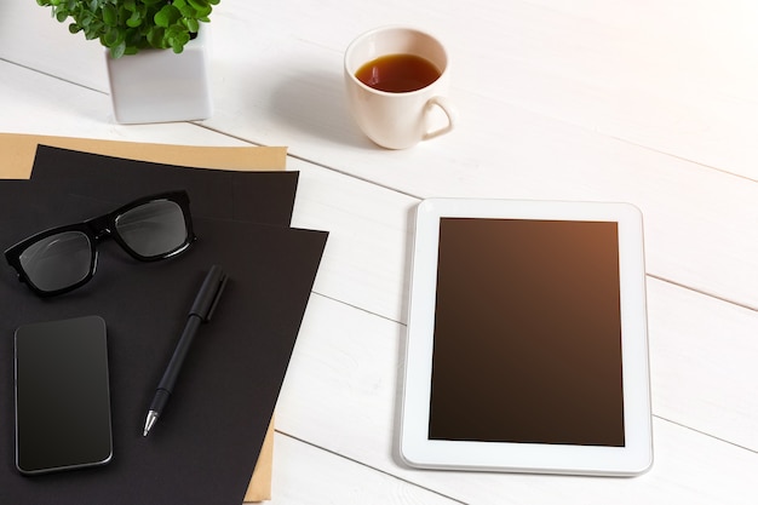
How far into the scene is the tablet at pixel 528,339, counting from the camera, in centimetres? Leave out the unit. 116.7
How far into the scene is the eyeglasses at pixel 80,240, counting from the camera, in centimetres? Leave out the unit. 120.6
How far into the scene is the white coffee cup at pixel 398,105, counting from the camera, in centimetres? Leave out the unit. 123.4
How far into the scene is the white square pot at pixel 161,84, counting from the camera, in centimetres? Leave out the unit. 128.3
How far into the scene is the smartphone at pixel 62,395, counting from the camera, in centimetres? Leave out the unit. 112.2
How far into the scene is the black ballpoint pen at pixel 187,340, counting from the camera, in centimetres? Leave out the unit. 115.2
